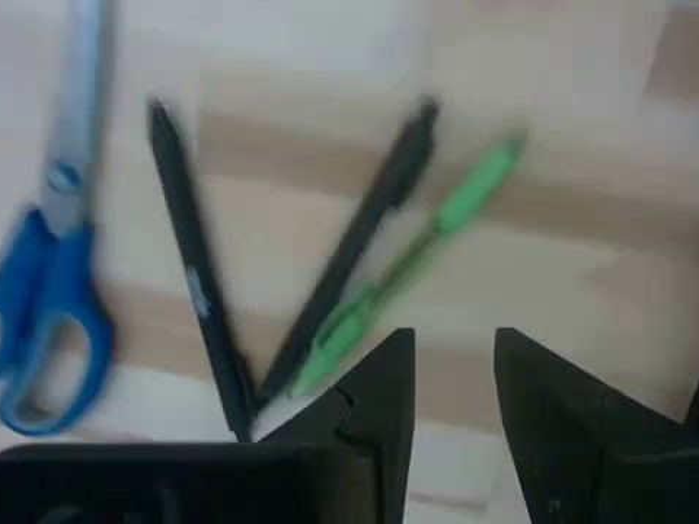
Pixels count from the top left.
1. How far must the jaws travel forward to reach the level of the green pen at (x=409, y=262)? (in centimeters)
7.9
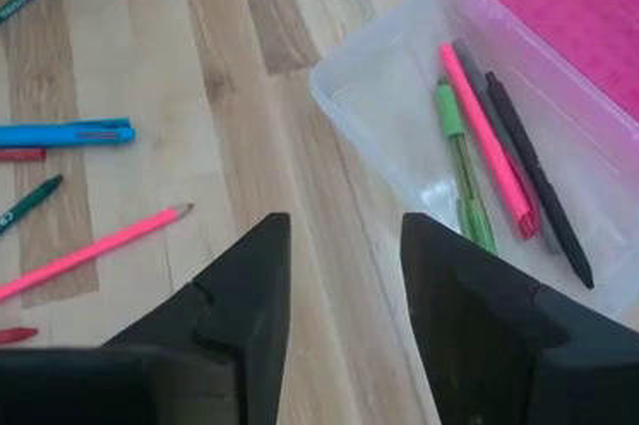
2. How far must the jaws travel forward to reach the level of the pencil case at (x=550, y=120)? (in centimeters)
24.8
